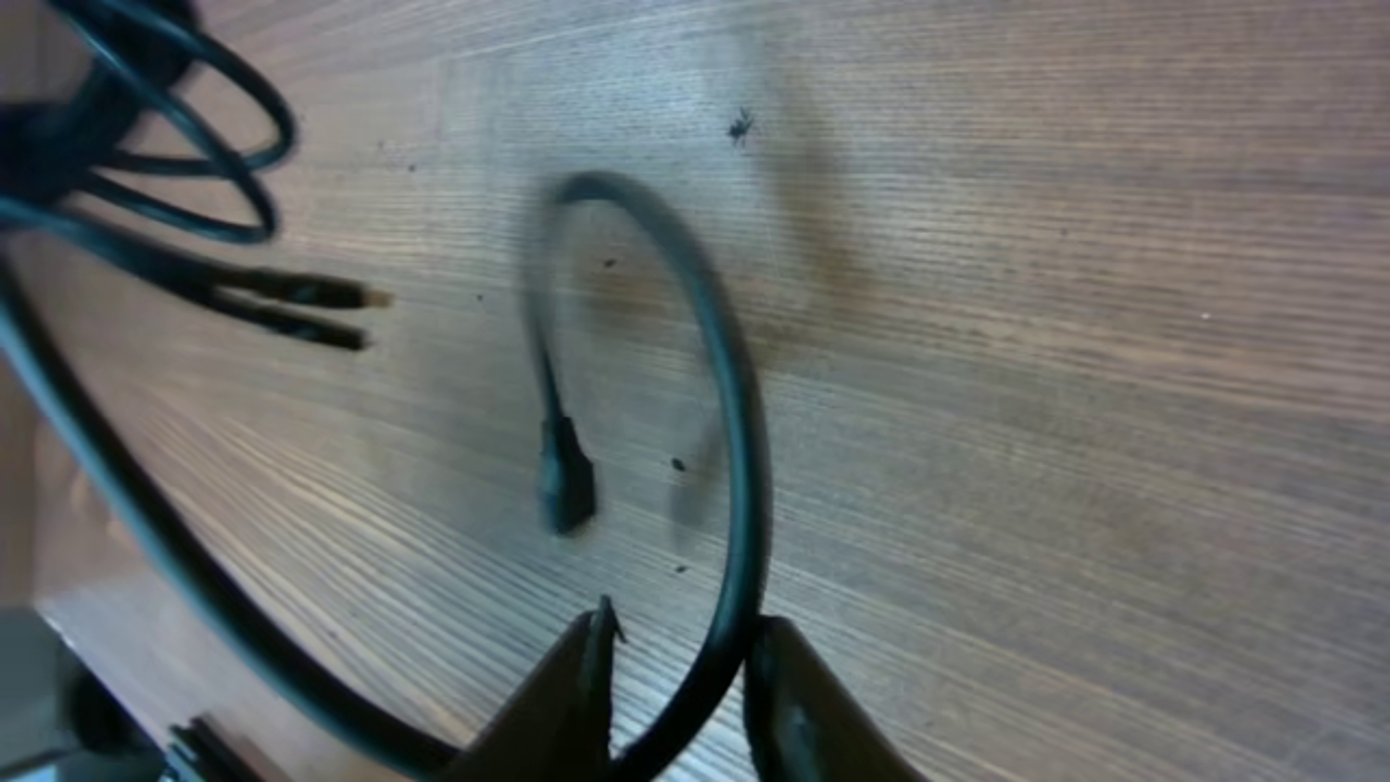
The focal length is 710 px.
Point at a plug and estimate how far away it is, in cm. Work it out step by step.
Location: (567, 468)
Opposite edges: (569, 420), (569, 533)
Apparent size = 533 − 420 = 113 px
Physical size ≈ 4.8 cm
Distance from the camera = focal length × physical size ÷ apparent size = 710 × 4.8 ÷ 113 = 30.2 cm
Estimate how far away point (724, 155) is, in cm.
25.3
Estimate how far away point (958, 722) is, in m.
0.213
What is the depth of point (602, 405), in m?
0.288
